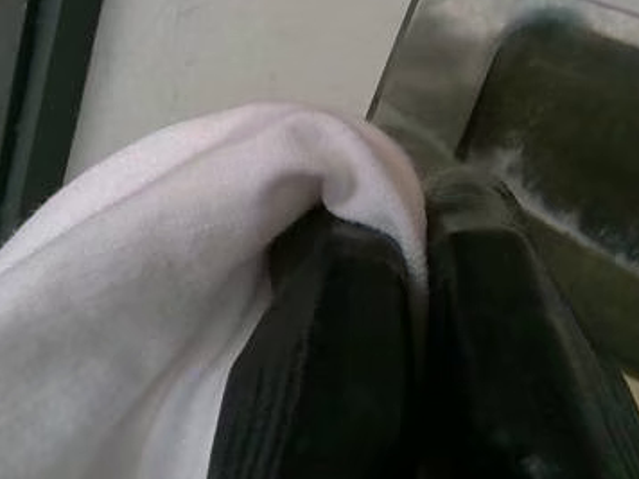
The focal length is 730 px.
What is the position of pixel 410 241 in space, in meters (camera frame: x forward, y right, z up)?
(0.073, 0.009, 0.000)

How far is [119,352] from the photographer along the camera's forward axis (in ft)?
0.242

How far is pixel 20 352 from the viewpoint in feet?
0.228

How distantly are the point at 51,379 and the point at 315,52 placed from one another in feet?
1.770

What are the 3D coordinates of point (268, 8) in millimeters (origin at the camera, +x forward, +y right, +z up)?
(599, -43, 197)

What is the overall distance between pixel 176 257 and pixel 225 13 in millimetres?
586

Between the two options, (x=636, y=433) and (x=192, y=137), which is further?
(x=192, y=137)

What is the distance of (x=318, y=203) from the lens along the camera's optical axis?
0.079m

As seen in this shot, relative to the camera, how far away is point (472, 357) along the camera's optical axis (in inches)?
2.44

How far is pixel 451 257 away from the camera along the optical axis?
2.77 inches

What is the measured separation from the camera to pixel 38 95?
2.247ft

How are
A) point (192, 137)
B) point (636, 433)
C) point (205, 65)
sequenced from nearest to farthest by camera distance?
point (636, 433) → point (192, 137) → point (205, 65)

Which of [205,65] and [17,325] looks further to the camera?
[205,65]

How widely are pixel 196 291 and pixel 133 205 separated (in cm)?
1.1

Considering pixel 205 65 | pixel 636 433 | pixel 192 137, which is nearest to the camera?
pixel 636 433

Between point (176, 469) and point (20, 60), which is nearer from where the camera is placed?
point (176, 469)

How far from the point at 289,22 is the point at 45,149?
0.292 meters

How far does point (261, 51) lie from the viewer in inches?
24.11

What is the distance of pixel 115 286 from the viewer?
0.073 metres

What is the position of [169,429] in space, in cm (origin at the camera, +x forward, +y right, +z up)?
(7.7, -1.5, -1.9)

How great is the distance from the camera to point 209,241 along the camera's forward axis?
0.247ft

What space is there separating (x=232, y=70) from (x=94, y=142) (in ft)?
0.566

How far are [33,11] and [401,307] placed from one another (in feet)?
2.280
